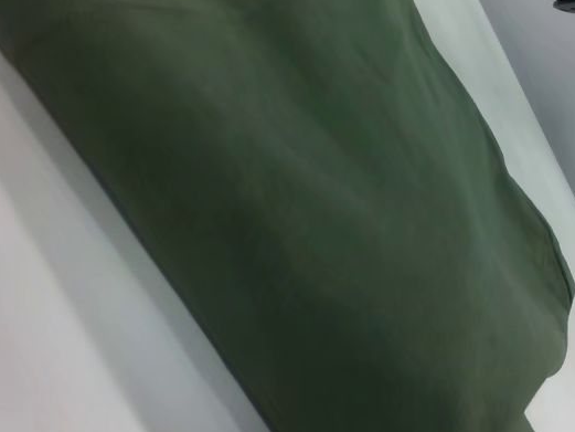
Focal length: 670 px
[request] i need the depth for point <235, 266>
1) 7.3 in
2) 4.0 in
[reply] 1
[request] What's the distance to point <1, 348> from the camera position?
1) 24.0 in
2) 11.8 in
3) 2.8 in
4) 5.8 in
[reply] 4
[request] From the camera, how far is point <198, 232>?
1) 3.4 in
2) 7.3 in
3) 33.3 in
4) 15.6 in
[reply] 2
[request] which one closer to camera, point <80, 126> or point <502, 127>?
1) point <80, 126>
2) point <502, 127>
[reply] 1
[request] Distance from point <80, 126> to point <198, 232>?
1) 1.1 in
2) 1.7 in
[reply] 2
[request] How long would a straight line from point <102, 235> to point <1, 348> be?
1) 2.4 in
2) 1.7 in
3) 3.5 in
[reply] 2
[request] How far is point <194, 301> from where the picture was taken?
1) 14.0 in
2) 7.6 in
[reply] 2
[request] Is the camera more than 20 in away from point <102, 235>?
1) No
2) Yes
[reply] 1
